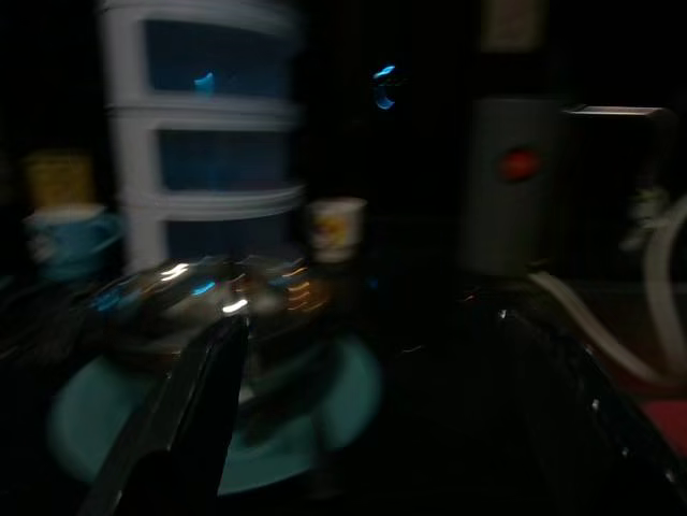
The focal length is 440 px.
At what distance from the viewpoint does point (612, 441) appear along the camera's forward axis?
66 millimetres

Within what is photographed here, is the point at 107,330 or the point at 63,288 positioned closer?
the point at 107,330

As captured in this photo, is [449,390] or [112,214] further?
[112,214]

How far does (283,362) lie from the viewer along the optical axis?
0.288 m

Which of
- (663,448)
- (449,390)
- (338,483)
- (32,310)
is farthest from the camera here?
(32,310)

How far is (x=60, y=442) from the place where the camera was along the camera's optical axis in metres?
0.249

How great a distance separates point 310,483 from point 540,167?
48.9 centimetres

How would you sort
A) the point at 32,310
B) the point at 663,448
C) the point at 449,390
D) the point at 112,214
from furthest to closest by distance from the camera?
the point at 112,214, the point at 32,310, the point at 449,390, the point at 663,448

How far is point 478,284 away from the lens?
1.904 ft

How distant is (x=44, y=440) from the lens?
274 mm

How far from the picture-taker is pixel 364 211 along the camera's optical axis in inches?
26.50

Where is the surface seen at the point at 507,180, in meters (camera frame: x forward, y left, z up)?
(0.582, -0.214, 0.098)

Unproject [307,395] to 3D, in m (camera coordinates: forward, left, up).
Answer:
(0.317, 0.029, -0.103)

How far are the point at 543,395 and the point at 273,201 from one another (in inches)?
18.79

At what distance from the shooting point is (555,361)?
82 mm

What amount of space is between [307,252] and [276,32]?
31.1cm

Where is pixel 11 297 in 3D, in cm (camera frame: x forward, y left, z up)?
(47.6, 36.8, -4.8)

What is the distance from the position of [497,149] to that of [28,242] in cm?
64.0

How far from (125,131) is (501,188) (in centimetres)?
47.4

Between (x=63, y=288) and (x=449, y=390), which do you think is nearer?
(x=449, y=390)

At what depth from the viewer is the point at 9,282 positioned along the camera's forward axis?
52.8 cm

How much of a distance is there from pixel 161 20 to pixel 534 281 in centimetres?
57.5

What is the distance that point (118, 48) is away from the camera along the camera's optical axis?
1.543 ft
